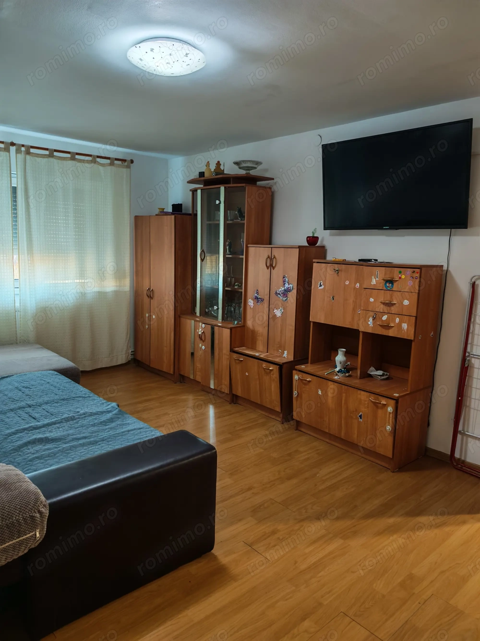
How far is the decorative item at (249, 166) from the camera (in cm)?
416.5
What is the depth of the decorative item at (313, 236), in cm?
378.3
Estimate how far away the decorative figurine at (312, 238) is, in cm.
378.3
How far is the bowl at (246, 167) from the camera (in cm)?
416.5
